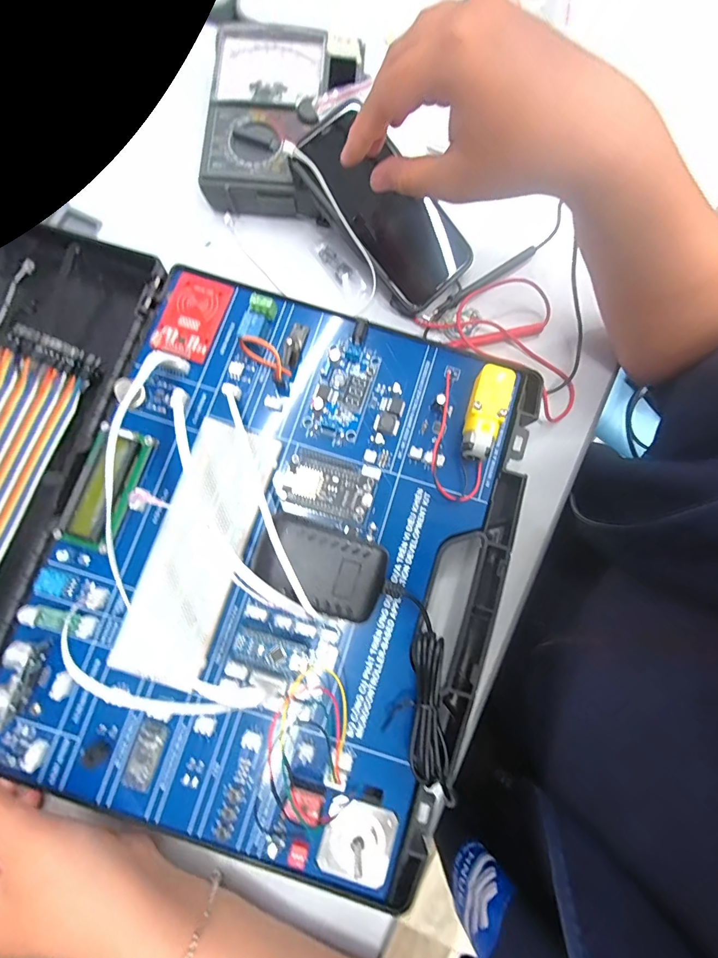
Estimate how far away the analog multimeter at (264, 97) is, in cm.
33.0
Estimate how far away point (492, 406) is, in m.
0.251
